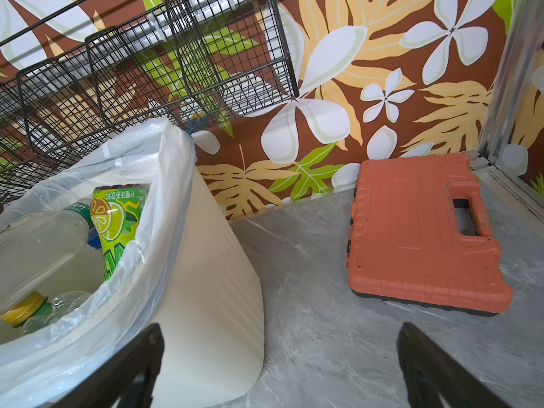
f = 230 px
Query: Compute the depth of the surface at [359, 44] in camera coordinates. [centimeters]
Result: 38.2 cm
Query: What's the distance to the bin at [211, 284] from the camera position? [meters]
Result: 0.245 m
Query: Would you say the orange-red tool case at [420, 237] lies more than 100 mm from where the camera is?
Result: yep
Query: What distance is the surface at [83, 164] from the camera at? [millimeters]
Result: 308 mm
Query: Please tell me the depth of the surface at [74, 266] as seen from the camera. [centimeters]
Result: 32.4 cm
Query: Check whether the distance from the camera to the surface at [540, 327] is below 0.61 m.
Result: yep
